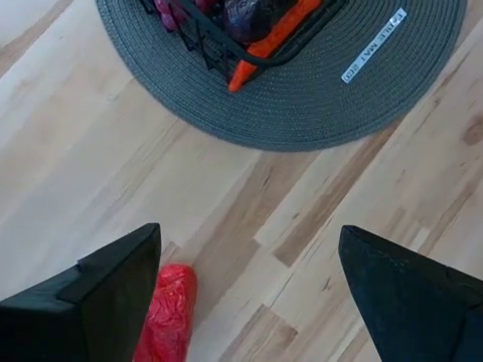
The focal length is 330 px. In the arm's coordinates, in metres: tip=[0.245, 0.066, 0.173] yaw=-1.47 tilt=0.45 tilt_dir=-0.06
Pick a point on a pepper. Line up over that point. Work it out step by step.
Pepper: pixel (167, 312)
Spot straight below the gripper: (223, 223)
Error right in the image ≈ -0.043 m
Error up in the image ≈ -0.062 m
Image right, in the arm's axes = (cos(yaw), sin(yaw)) = (cos(-1.47), sin(-1.47)) = (0.101, -0.995)
Image up, in the arm's axes = (-sin(yaw), cos(yaw)) = (0.995, 0.101)
Move = error right × image right + error up × image up = -0.043 × (0.101, -0.995) + (-0.062) × (0.995, 0.101) = (-0.066, 0.037) m
Goal = tip + move = (0.245, 0.066) + (-0.066, 0.037) = (0.179, 0.103) m
Distance to move = √((-0.066)² + 0.037²) = 0.076 m
Already lined up (within 0.02 m)? 0.076 ≥ 0.02, so no
